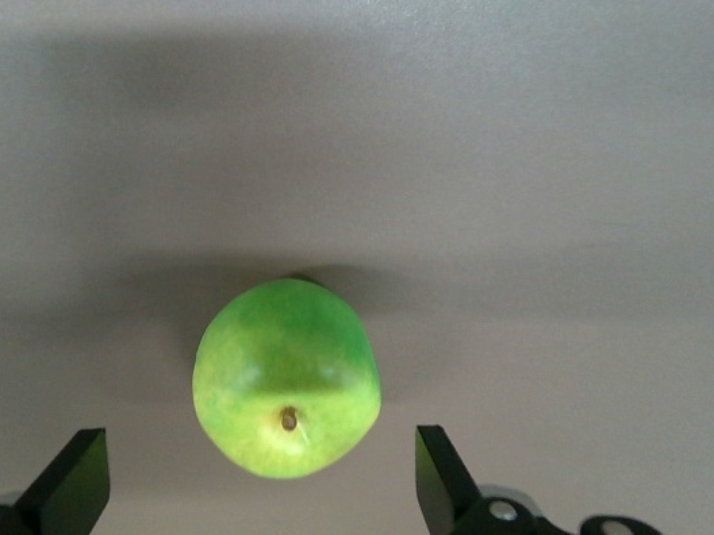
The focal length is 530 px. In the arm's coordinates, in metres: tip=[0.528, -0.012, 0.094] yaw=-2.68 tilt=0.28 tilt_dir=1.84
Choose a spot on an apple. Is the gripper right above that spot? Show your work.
Apple: pixel (287, 387)
Spot straight below the gripper: (272, 365)
Offset right in the picture ~ 0.006 m
Offset up in the picture ~ -0.008 m
Picture right, in the arm's axes = (cos(yaw), sin(yaw)) = (cos(-2.68), sin(-2.68)) = (-0.895, -0.445)
Picture up, in the arm's axes = (-sin(yaw), cos(yaw)) = (0.445, -0.895)
Move = offset right * picture right + offset up * picture up = 0.006 * (-0.895, -0.445) + (-0.008) * (0.445, -0.895) = (-0.009, 0.004) m
New position = tip + move = (0.528, -0.012) + (-0.009, 0.004) = (0.519, -0.008) m
Length of the move = sqrt((-0.009)**2 + 0.004**2) = 0.010 m
Lined up (within 0.02 m)? 0.010 < 0.02, so yes
